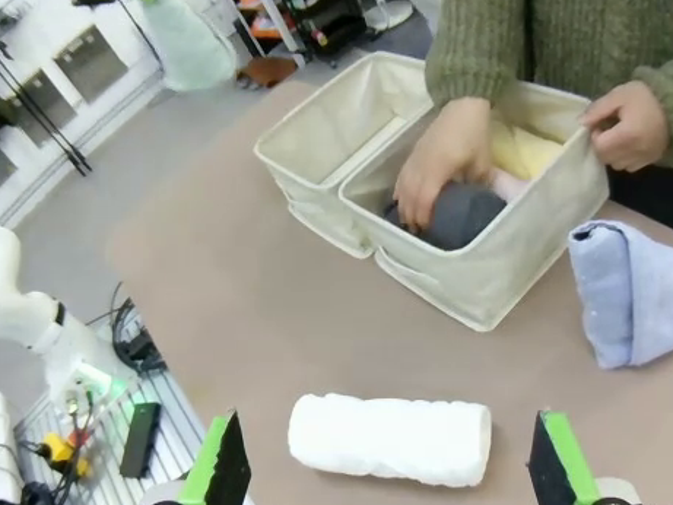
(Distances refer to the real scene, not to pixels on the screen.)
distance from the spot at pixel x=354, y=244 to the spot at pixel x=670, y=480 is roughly 0.52m
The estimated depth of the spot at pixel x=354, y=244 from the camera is 0.76m.
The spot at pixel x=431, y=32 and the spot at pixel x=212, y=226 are 2.58m apart.
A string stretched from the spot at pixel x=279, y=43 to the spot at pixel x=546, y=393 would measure 3.63m.
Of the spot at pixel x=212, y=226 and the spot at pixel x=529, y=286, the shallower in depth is the spot at pixel x=529, y=286.
